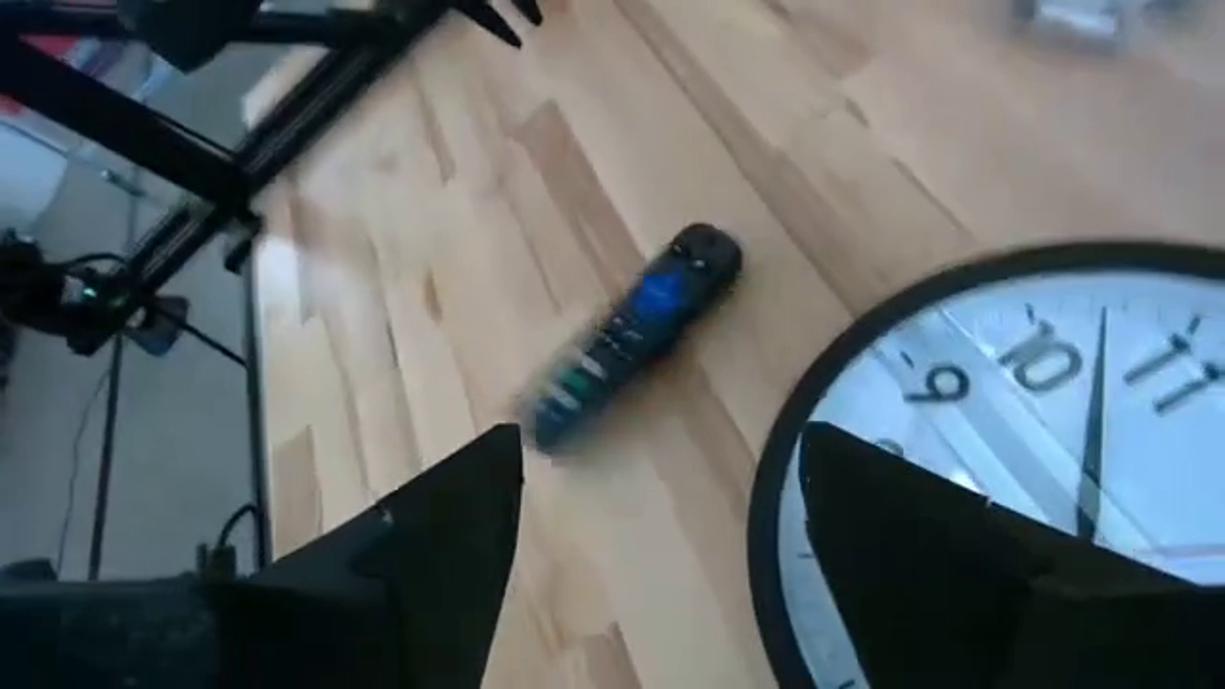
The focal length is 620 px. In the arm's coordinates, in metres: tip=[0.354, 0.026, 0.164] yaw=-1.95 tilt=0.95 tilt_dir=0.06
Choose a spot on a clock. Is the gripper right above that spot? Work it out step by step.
Clock: at (1030, 374)
Going straight down, the gripper lands at: (861, 562)
Gap right in the image ≈ 0.068 m
Gap up in the image ≈ 0.050 m
Image right, in the arm's axes = (cos(yaw), sin(yaw)) = (cos(-1.95), sin(-1.95)) = (-0.370, -0.929)
Image up, in the arm's axes = (-sin(yaw), cos(yaw)) = (0.929, -0.370)
Move = gap right × image right + gap up × image up = 0.068 × (-0.370, -0.929) + 0.050 × (0.929, -0.370) = (0.021, -0.082) m
New position = tip + move = (0.354, 0.026) + (0.021, -0.082) = (0.375, -0.056) m
Distance to move = √(0.021² + (-0.082)²) = 0.085 m
Lined up (within 0.02 m)? 0.085 ≥ 0.02, so no
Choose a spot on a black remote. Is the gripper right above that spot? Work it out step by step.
Black remote: at (686, 278)
Going straight down, the gripper lands at: (861, 562)
Gap right in the image ≈ -0.053 m
Gap up in the image ≈ 0.131 m
Image right, in the arm's axes = (cos(yaw), sin(yaw)) = (cos(-1.95), sin(-1.95)) = (-0.370, -0.929)
Image up, in the arm's axes = (-sin(yaw), cos(yaw)) = (0.929, -0.370)
Move = gap right × image right + gap up × image up = -0.053 × (-0.370, -0.929) + 0.131 × (0.929, -0.370) = (0.141, 0.001) m
New position = tip + move = (0.354, 0.026) + (0.141, 0.001) = (0.495, 0.027) m
Distance to move = √(0.141² + 0.001²) = 0.141 m
Lined up (within 0.02 m)? 0.141 ≥ 0.02, so no
